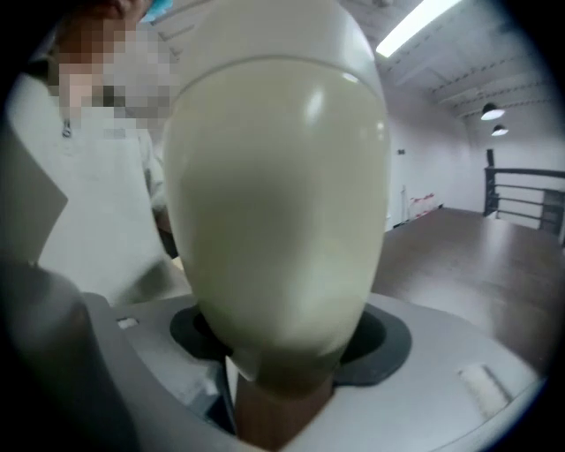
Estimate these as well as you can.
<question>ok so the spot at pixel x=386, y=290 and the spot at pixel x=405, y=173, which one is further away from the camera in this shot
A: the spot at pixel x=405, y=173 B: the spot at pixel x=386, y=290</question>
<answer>A</answer>
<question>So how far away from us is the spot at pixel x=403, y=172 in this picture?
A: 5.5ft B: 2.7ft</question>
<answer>A</answer>
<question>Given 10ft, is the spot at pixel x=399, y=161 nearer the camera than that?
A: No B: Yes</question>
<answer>B</answer>
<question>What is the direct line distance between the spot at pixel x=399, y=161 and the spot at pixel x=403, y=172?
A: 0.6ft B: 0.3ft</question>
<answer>A</answer>
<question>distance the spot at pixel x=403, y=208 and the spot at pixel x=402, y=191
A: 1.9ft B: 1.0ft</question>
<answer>B</answer>
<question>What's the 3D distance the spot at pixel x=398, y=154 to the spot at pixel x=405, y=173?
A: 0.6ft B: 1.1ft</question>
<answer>B</answer>
